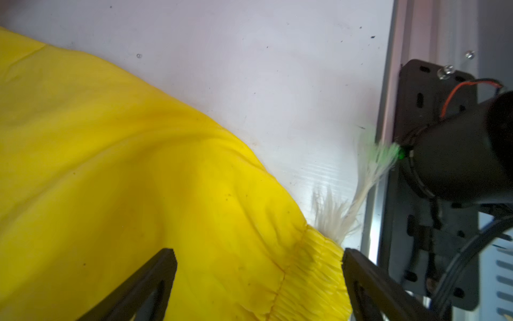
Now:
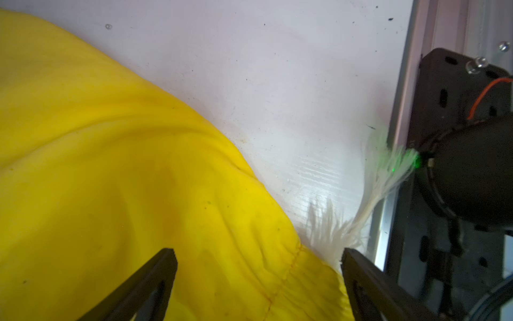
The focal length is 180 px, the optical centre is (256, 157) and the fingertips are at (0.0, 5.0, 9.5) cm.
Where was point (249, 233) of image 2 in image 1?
[264, 215]
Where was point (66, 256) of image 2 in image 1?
[117, 243]
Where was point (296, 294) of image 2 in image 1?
[306, 264]
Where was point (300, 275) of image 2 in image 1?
[308, 248]
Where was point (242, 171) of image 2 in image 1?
[257, 167]
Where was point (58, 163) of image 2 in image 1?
[107, 168]
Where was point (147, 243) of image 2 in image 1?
[181, 229]
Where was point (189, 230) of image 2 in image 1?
[214, 217]
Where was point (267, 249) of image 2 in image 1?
[280, 228]
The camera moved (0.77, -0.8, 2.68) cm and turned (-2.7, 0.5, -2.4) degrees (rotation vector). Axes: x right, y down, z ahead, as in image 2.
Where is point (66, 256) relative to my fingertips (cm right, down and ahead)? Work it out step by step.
Match in image 1: (117, 243)
Lens distortion: small
With the camera's turn undone = (117, 243) rotated by (2.7, -0.5, 2.4) degrees = (114, 228)
Shift in x = 114 - 66 = 48 px
Pixels from centre = 114 - 256 = -142 px
Depth = (focal length * move right - pixels from centre * move ahead) / shift = (180 * 0.77 - (-142) * 2.68) / 48 = (138.6 - (-380.56)) / 48 = 519.16 / 48 = 10.8 cm
Right of the camera ≈ -11.5 cm
Down from the camera ≈ 5.6 cm
Offset = (right, down, depth) - fingertips = (-11.5, 5.6, 10.8) - (0.0, 5.0, 9.5) = (-11.5, 0.6, 1.3) cm
Would the fingertips close on that exact spot? no
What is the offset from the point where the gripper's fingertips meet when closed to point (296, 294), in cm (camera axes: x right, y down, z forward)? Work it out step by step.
Match in image 1: (306, 264)
Lens distortion: small
With the camera's turn undone = (306, 264) rotated by (2.7, -0.5, 2.4) degrees = (299, 254)
Shift in y = 254 - 294 = -40 px
Pixels from centre = 254 - 157 = 97 px
Depth = (focal length * move down - pixels from centre * move ahead) / shift = (180 * (-0.8) - 97 * 2.68) / (-40) = (-144 - 259.96) / (-40) = -403.96 / (-40) = 10.1 cm
Right of the camera ≈ 2.2 cm
Down from the camera ≈ 7.2 cm
Offset = (right, down, depth) - fingertips = (2.2, 7.2, 10.1) - (0.0, 5.0, 9.5) = (2.2, 2.2, 0.6) cm
Would the fingertips close on that exact spot? no
